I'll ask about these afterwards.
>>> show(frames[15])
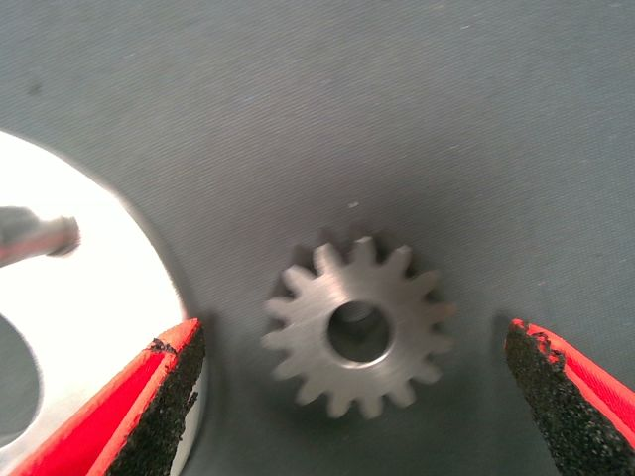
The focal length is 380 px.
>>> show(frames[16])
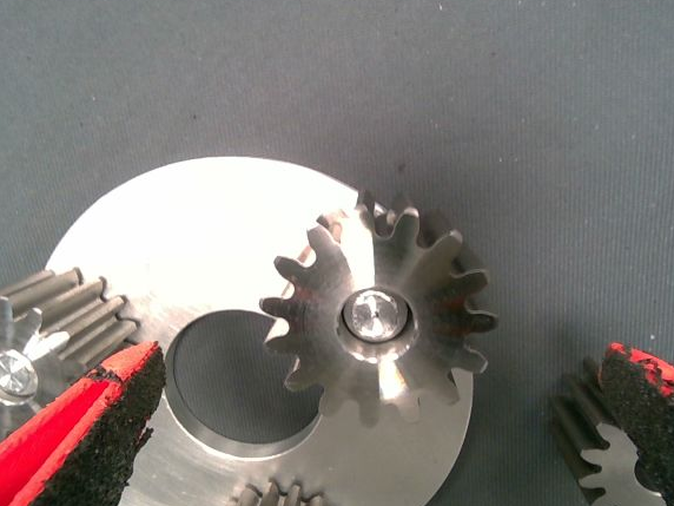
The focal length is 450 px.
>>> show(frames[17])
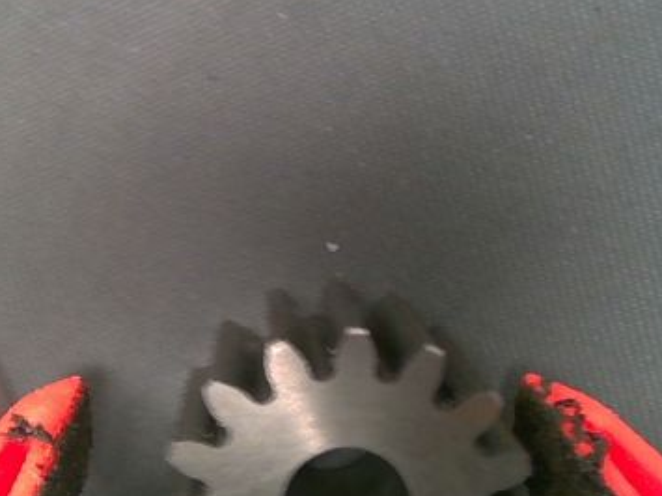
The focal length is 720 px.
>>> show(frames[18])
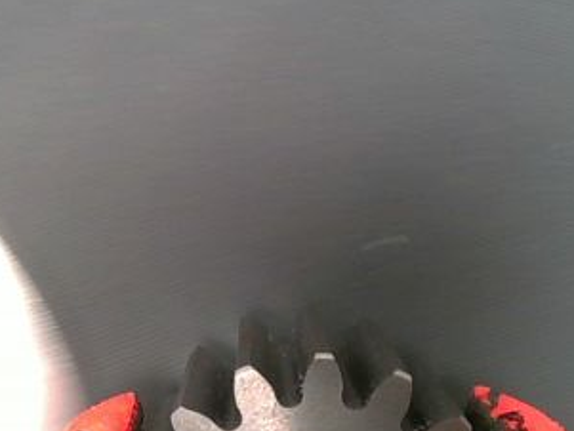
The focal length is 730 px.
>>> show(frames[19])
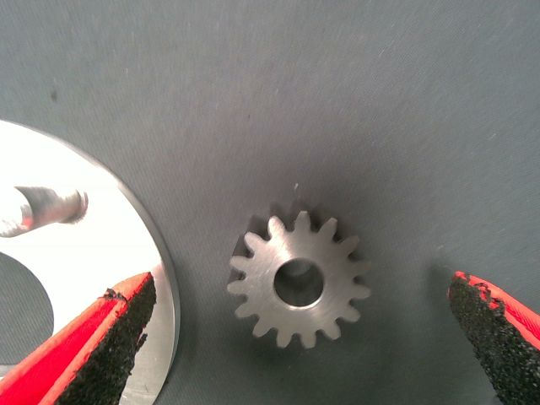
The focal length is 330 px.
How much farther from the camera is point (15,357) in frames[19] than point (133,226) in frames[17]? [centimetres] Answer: 2.6 cm
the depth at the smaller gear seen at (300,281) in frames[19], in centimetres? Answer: about 11.7 cm
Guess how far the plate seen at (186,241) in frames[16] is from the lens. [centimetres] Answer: about 12.7 cm
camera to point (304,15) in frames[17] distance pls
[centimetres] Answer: about 9.8 cm
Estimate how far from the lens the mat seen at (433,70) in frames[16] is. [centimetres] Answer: about 11.7 cm
